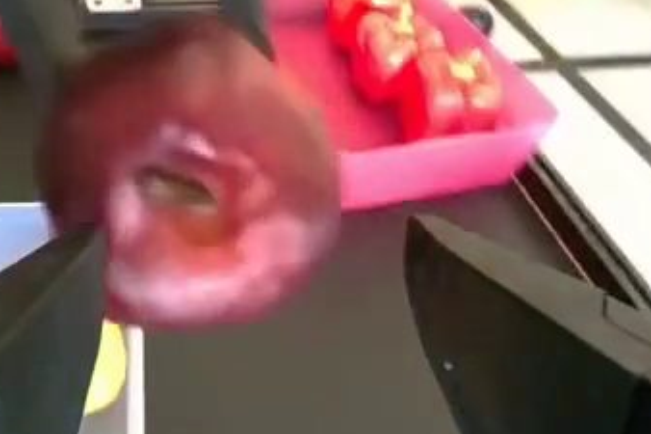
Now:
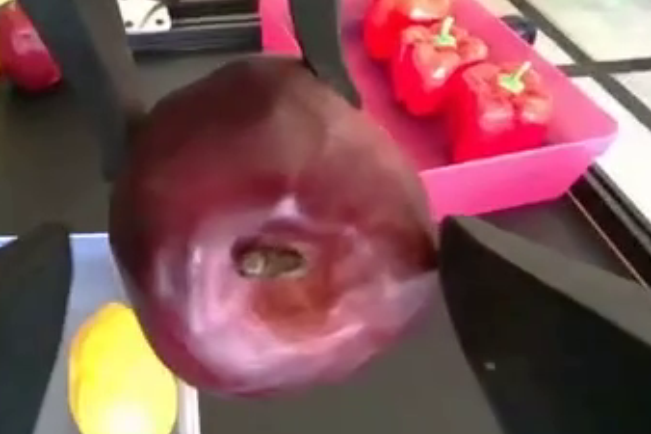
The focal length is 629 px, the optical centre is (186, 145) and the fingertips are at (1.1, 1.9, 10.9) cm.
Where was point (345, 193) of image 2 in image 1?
[247, 129]
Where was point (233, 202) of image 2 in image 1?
[140, 134]
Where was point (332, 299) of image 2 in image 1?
[234, 232]
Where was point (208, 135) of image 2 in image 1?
[126, 78]
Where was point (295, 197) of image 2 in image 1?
[199, 131]
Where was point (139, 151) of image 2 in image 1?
[64, 92]
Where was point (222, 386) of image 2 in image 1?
[132, 315]
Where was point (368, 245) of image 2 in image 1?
[268, 180]
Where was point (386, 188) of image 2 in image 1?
[288, 126]
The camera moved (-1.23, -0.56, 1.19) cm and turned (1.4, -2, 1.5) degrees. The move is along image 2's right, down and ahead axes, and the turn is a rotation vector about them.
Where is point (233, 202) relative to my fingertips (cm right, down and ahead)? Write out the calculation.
Match in image 1: (140, 134)
Lens distortion: small
With the camera's turn undone = (140, 134) rotated by (-1.4, 2, -1.5) degrees = (162, 150)
Parallax in x = 162 - 233 = -71 px
Pixels from centre = 162 - 186 = -24 px
Depth = (focal length × move right - pixels from centre × move ahead) / parallax = (629 × (-1.23) - (-24) × 1.19) / (-71) = (-773.67 - (-28.56)) / (-71) = -745.11 / (-71) = 10.5 cm
Right of the camera = (x - centre x) × depth / focal length = (233 - 186) × 10.5 / 629 = 0.8 cm
Down from the camera = (y - centre y) × depth / focal length = (202 - 145) × 10.5 / 629 = 1.0 cm
Offset = (right, down, depth) - fingertips = (0.8, 1.0, 10.5) - (1.1, 1.9, 10.9) = (-0.3, -0.9, -0.4) cm
Between the fingers? yes
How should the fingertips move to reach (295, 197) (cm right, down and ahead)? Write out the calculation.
Match in image 1: (199, 131)
Lens distortion: small
With the camera's turn undone = (199, 131) rotated by (-1.4, 2, -1.5) degrees = (221, 146)
Parallax in x = 221 - 295 = -74 px
Pixels from centre = 221 - 186 = 35 px
Depth = (focal length × move right - pixels from centre × move ahead) / parallax = (629 × (-1.23) - 35 × 1.19) / (-74) = (-773.67 - 41.65) / (-74) = -815.32 / (-74) = 11.0 cm
Right of the camera = (x - centre x) × depth / focal length = (295 - 186) × 11.0 / 629 = 1.9 cm
Down from the camera = (y - centre y) × depth / focal length = (197 - 145) × 11.0 / 629 = 0.9 cm
Offset = (right, down, depth) - fingertips = (1.9, 0.9, 11.0) - (1.1, 1.9, 10.9) = (0.8, -1.0, 0.1) cm
Between the fingers? yes
